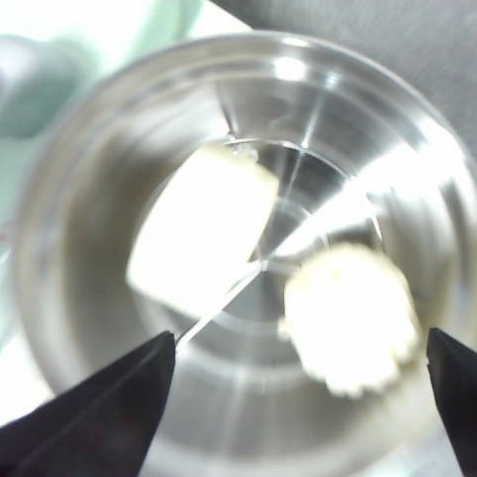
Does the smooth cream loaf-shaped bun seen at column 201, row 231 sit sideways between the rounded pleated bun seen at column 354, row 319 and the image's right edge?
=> No
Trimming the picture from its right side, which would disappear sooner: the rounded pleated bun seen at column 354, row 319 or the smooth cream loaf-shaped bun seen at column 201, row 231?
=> The rounded pleated bun
